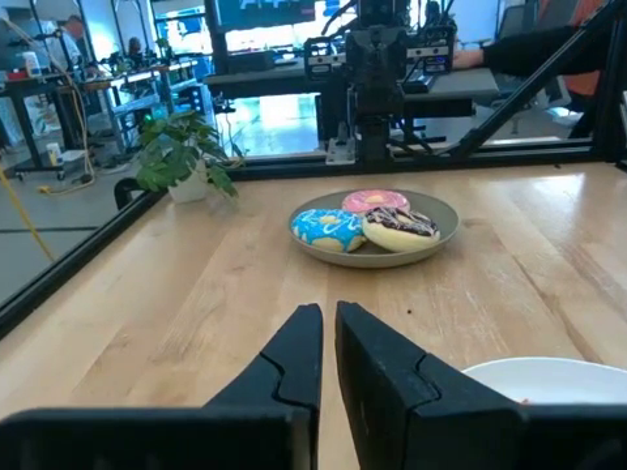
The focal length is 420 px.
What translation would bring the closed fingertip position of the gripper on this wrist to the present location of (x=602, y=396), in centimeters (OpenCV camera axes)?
(17.4, 7.9, 15.8)

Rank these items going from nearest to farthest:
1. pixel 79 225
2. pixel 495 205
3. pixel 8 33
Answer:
pixel 495 205, pixel 79 225, pixel 8 33

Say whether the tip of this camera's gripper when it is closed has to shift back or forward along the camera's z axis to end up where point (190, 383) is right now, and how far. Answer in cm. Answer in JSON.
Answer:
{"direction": "forward", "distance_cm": 19.8}

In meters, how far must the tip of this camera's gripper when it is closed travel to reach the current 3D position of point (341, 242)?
0.34

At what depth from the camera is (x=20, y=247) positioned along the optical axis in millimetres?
2519

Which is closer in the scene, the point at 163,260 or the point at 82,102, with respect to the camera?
the point at 163,260

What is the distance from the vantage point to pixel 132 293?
430mm

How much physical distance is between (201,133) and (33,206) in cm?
317.4

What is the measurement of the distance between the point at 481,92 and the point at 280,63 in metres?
0.56

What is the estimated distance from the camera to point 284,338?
0.08 meters

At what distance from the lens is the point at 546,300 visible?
1.226 ft

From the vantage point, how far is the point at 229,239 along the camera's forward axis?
0.53 m

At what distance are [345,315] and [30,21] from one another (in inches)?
183.39

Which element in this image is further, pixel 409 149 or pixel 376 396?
pixel 409 149

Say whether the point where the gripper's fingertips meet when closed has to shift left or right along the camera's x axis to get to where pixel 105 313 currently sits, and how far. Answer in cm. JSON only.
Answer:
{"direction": "left", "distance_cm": 20.6}

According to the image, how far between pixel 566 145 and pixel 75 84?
11.693ft

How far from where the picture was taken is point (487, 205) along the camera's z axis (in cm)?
56.9

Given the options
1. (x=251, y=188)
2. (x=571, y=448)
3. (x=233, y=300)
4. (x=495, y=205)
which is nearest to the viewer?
(x=571, y=448)

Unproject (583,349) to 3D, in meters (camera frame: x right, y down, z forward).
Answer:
(0.196, 0.084, 0.319)

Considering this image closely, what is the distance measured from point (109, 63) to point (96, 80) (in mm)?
258

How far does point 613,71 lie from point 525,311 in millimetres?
484

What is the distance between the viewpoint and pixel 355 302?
39.1 centimetres

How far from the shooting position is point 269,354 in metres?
0.07

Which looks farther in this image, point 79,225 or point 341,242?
point 79,225

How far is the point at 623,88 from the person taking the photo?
2.109ft

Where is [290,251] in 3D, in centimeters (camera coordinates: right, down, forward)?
(-2.7, 1.9, 49.1)

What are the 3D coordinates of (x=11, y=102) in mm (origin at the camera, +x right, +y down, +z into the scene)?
(-2568, -1127, 3396)
